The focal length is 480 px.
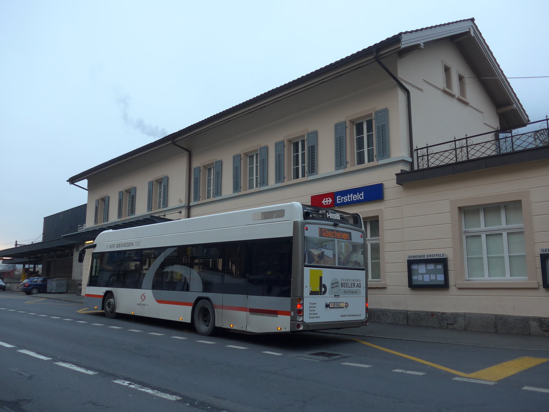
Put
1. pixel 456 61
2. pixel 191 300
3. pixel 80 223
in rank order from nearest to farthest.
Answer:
pixel 191 300, pixel 456 61, pixel 80 223

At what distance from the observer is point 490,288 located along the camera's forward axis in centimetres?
1259

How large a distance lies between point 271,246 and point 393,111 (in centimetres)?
709

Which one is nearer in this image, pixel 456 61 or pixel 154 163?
pixel 456 61

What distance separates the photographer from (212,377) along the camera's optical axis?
729cm

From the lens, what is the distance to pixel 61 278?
4131 cm

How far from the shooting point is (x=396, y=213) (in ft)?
48.8

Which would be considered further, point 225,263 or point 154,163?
point 154,163

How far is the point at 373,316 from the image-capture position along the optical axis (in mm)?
15008

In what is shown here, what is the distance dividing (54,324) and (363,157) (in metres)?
11.1

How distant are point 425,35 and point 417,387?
12065mm

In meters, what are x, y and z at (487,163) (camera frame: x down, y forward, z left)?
(-1.13, 12.77, -5.65)

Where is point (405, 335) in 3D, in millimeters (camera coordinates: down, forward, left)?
(3280, 12219, -3327)

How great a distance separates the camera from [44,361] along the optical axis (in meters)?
8.55

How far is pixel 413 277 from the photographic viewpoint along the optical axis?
1415 centimetres

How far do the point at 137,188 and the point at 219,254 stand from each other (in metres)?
17.1

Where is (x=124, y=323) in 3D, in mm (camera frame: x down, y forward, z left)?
(3670, 15000, 4668)

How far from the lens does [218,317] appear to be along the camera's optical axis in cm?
1180

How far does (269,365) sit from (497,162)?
8270mm

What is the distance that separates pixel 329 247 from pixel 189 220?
14.7 ft

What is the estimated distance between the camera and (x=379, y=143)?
50.9ft

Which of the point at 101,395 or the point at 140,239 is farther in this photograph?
the point at 140,239

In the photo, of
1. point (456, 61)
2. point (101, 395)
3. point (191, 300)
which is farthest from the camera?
point (456, 61)
